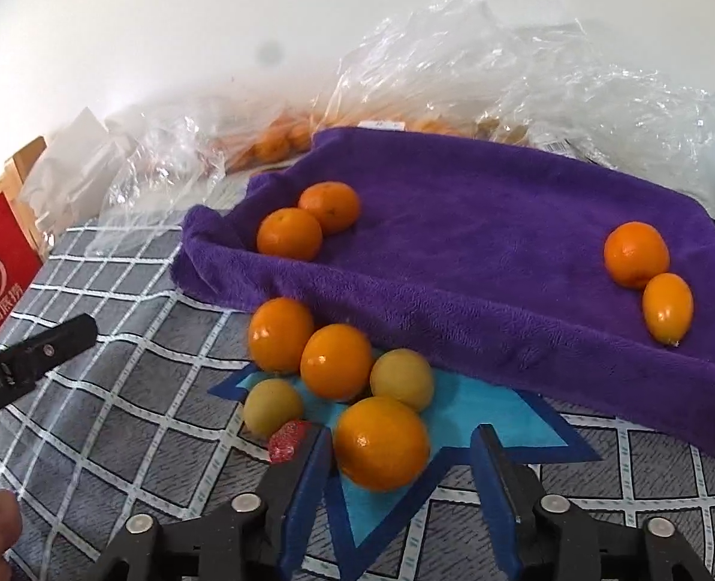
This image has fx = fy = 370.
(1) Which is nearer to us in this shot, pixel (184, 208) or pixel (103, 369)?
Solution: pixel (103, 369)
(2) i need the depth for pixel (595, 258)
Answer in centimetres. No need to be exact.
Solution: 20
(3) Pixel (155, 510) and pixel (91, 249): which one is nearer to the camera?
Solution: pixel (155, 510)
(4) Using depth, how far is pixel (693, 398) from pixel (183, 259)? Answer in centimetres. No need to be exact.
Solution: 29
